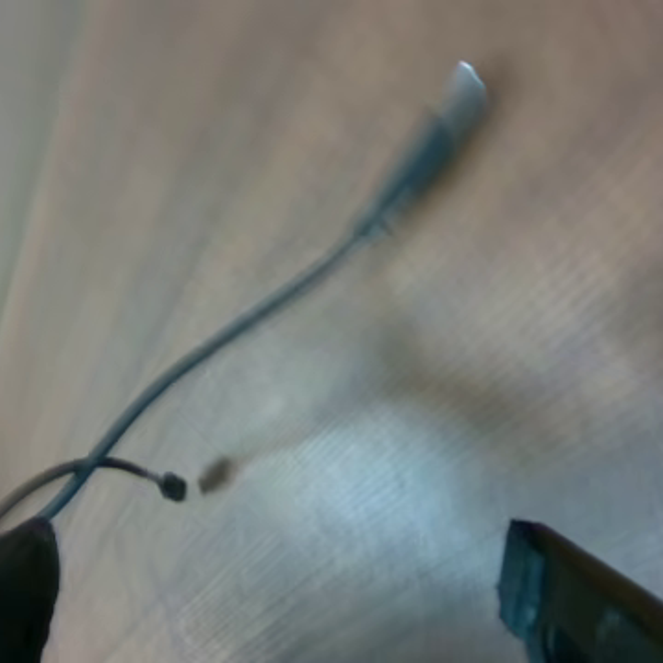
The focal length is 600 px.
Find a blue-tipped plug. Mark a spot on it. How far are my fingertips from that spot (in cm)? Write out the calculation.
Where the fingertips would meet: at (287, 549), depth ≈ 9.5 cm
Blue-tipped plug: at (431, 153), depth ≈ 16.3 cm
Forward = object depth − fingertip depth = 16.3 − 9.5 = 6.8 cm
Right of the fingertips ≈ 3.9 cm
Down from the fingertips ≈ -8.3 cm
Total distance = √(forward² + right² + down²) = √(6.8² + 3.9² + (-8.3)²) = 11.4 cm
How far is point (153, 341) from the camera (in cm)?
29.7
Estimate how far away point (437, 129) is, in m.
0.16
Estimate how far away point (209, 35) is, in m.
0.26
